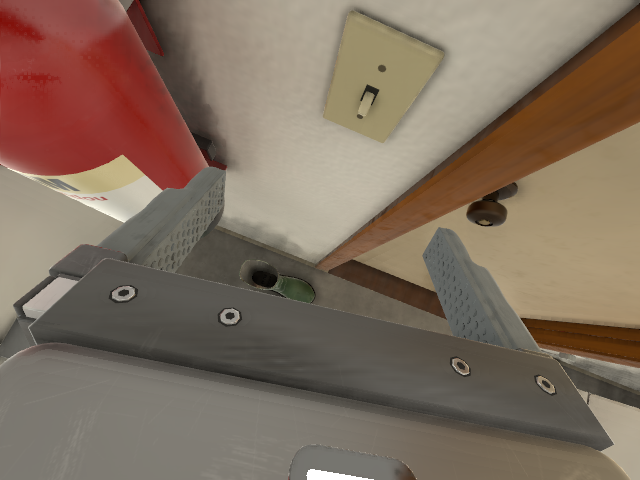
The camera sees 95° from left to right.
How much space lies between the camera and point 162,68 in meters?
0.328

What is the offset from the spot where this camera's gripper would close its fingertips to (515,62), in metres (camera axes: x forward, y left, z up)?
(0.033, -0.118, 0.100)

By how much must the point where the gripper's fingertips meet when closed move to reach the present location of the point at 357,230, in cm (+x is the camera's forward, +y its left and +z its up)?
(47.6, -7.5, 0.8)

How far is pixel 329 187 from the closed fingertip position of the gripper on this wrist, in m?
0.327

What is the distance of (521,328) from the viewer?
0.327 ft

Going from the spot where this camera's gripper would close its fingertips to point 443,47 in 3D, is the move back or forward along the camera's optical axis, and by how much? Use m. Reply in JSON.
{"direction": "forward", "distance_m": 0.040}

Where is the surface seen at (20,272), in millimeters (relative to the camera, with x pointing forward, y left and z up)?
(579, 596, -65)

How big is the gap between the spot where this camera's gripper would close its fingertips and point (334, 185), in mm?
313

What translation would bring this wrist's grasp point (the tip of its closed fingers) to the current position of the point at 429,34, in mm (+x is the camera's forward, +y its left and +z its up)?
(36, -65, 120)

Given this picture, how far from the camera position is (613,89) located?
16.3 cm

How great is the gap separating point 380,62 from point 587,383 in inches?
75.29

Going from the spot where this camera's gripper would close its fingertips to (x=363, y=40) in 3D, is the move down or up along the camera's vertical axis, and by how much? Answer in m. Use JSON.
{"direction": "up", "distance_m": 0.125}

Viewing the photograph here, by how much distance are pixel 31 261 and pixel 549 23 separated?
85.2 centimetres

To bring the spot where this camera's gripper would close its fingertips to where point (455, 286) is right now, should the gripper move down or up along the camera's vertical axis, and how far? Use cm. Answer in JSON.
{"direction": "down", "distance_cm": 3.3}

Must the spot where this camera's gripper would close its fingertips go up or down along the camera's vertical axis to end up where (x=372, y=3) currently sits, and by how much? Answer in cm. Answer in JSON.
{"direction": "up", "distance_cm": 13.6}

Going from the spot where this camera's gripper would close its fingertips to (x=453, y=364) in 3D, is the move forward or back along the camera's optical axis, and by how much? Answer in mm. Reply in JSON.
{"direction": "back", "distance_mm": 89}

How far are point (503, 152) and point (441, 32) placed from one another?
10.9cm

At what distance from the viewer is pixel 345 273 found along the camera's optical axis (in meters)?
1.332

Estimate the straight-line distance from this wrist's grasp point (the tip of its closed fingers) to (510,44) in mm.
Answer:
154

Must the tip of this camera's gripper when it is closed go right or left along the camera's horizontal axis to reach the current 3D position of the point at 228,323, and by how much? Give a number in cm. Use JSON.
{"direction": "left", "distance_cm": 2.4}
